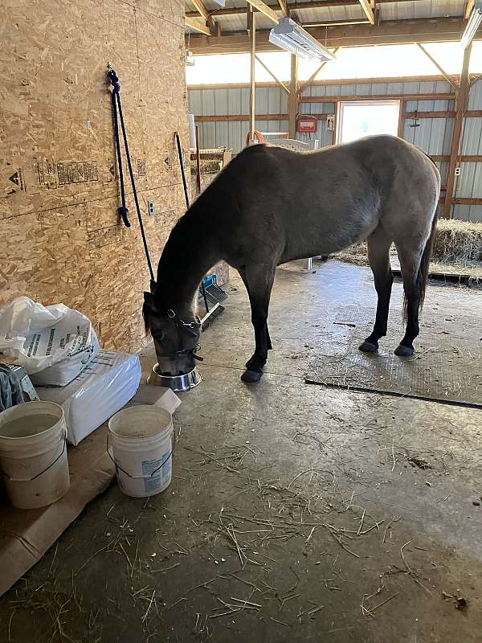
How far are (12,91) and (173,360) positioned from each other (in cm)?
181

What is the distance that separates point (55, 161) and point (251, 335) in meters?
2.18

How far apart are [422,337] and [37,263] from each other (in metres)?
3.14

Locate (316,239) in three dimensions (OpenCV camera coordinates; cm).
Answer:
(59, -64, 367)

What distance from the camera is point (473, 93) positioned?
30.6ft

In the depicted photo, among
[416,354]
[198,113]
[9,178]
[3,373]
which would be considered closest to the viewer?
[3,373]

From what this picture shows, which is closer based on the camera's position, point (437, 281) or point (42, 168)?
point (42, 168)

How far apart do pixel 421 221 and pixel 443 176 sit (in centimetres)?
757

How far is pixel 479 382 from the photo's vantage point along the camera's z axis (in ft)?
10.9

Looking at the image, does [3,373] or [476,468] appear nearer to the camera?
[3,373]

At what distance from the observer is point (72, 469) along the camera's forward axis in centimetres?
220

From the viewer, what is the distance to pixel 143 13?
348 cm

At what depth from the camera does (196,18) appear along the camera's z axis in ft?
31.4

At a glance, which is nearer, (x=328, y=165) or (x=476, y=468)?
(x=476, y=468)

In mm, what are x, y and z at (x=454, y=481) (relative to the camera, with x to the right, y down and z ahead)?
(1070, 804, 2338)

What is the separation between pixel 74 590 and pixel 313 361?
7.81 feet

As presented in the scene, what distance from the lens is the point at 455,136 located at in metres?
9.60

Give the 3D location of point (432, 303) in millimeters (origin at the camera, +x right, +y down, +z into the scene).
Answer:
(2063, -195, 5016)

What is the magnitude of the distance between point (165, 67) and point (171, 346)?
7.81 ft

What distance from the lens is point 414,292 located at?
380 centimetres

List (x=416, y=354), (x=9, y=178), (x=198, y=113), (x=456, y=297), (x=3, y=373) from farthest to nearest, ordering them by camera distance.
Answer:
(x=198, y=113) > (x=456, y=297) > (x=416, y=354) > (x=9, y=178) > (x=3, y=373)

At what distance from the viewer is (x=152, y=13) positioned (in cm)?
358

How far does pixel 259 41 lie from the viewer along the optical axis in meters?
10.1
